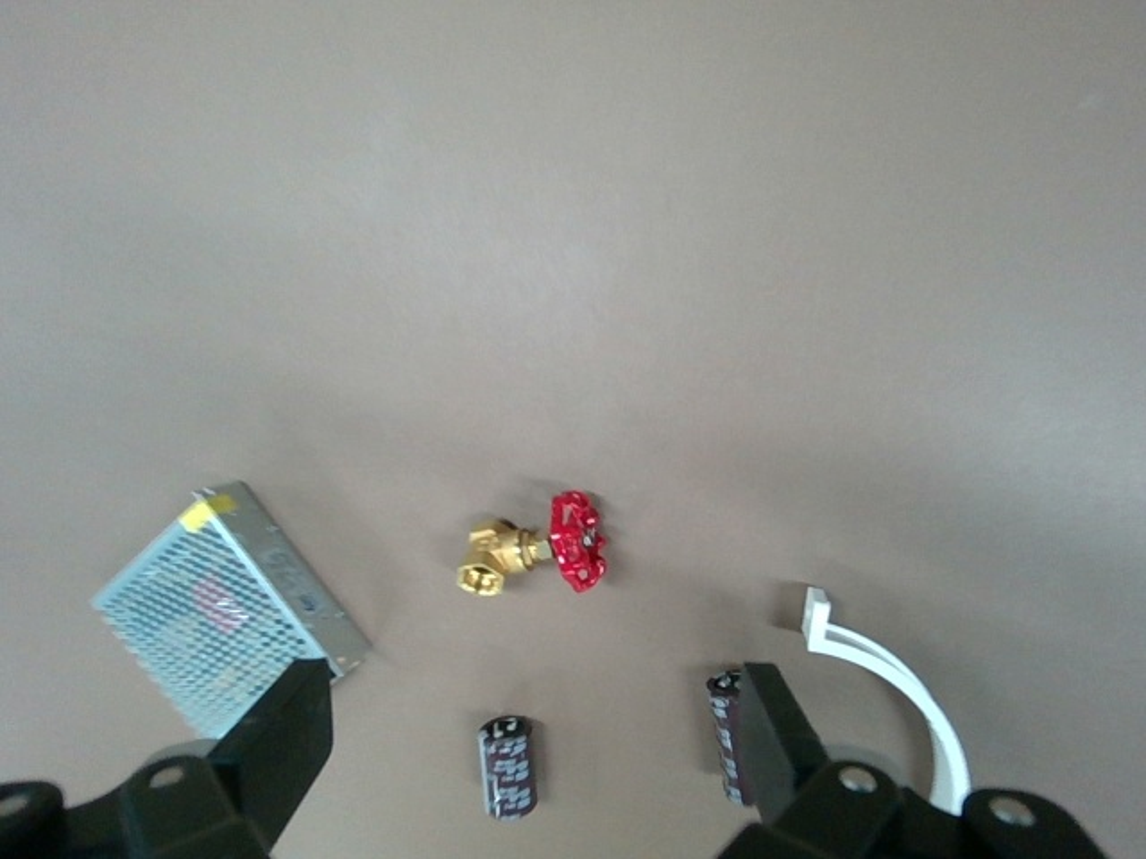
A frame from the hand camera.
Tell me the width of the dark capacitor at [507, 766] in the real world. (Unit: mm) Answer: 29 millimetres, roughly.
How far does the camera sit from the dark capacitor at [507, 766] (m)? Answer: Roughly 0.377 metres from the viewpoint.
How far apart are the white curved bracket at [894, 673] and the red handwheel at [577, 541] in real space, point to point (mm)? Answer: About 168 millimetres, straight-line.
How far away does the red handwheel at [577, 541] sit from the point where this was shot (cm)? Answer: It's about 33.9 centimetres away.
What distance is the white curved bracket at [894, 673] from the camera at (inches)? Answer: It's 13.3 inches away.
